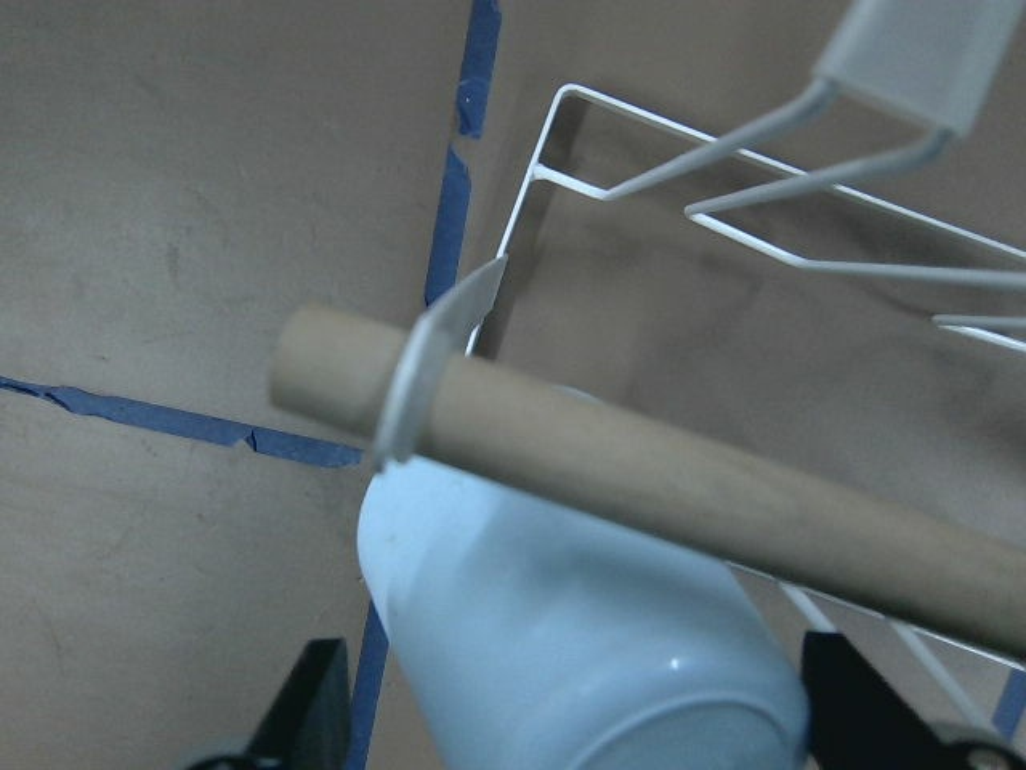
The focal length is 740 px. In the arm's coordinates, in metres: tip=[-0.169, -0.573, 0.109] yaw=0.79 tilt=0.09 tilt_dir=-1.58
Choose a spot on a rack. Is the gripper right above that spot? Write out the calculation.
Rack: pixel (707, 146)
Spot straight below the gripper: (569, 500)
Offset right in the picture: about 0.046 m
Offset up in the picture: about 0.121 m
Picture right, in the arm's axes = (cos(yaw), sin(yaw)) = (cos(0.79), sin(0.79)) = (0.704, 0.710)
Picture up, in the arm's axes = (-sin(yaw), cos(yaw)) = (-0.710, 0.704)
Move = offset right * picture right + offset up * picture up = 0.046 * (0.704, 0.710) + 0.121 * (-0.710, 0.704) = (-0.054, 0.118) m
New position = tip + move = (-0.169, -0.573) + (-0.054, 0.118) = (-0.223, -0.455) m
Length of the move = sqrt((-0.054)^2 + 0.118^2) = 0.130 m
Lined up (within 0.02 m)? 0.130 >= 0.02, so no
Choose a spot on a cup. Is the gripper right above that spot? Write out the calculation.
Cup: pixel (561, 640)
Spot straight below the gripper: (569, 500)
Offset right in the picture: about -0.001 m
Offset up in the picture: about 0.025 m, ignoring height (the point only appears below the landing spot because of the viewpoint)
Picture right, in the arm's axes = (cos(yaw), sin(yaw)) = (cos(0.79), sin(0.79)) = (0.704, 0.710)
Picture up, in the arm's axes = (-sin(yaw), cos(yaw)) = (-0.710, 0.704)
Move = offset right * picture right + offset up * picture up = -0.001 * (0.704, 0.710) + 0.025 * (-0.710, 0.704) = (-0.018, 0.017) m
New position = tip + move = (-0.169, -0.573) + (-0.018, 0.017) = (-0.187, -0.556) m
Length of the move = sqrt((-0.018)^2 + 0.017^2) = 0.025 m
Lined up (within 0.02 m)? 0.025 >= 0.02, so no
